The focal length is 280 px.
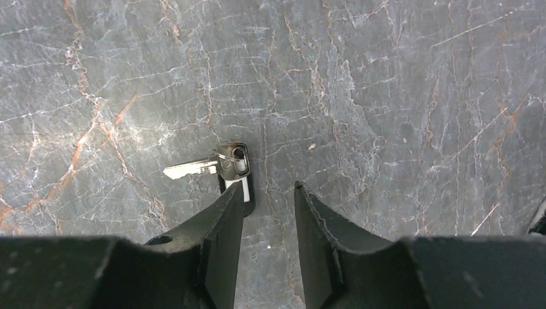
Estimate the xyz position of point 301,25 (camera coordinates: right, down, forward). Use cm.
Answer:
(1.8, -7.9, 16.8)

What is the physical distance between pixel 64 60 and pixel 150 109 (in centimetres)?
4.7

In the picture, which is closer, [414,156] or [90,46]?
[90,46]

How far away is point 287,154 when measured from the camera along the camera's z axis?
0.188 metres

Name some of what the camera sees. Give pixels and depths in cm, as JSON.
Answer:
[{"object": "small metal key", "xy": [193, 168], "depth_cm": 17.4}]

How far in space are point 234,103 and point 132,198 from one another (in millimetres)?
85

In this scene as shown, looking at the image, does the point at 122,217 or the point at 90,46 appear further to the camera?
the point at 122,217

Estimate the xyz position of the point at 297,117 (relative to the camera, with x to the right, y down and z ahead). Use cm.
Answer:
(1.7, -2.5, 18.3)

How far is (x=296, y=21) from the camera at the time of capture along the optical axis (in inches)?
6.55

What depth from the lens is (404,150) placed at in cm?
21.1

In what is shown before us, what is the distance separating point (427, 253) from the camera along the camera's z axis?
0.032 m

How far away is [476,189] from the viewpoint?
241 mm

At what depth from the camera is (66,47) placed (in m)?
0.141

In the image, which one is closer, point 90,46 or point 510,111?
point 90,46

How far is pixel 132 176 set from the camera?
16.6 cm

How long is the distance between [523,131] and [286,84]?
21.6 centimetres

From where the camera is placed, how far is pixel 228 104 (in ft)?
0.556

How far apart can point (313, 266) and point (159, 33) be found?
0.141 m
